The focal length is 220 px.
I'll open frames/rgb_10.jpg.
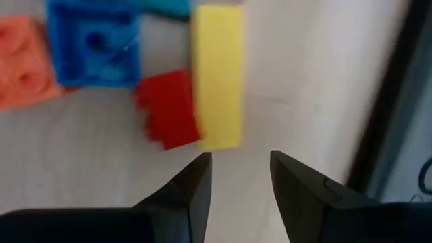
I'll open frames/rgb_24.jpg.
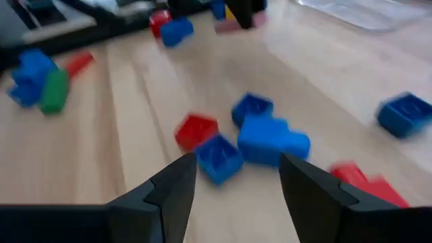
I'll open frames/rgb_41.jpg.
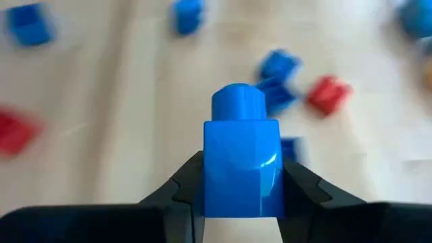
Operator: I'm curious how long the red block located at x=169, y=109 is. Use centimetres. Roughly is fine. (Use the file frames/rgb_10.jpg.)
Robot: Approximately 3cm.
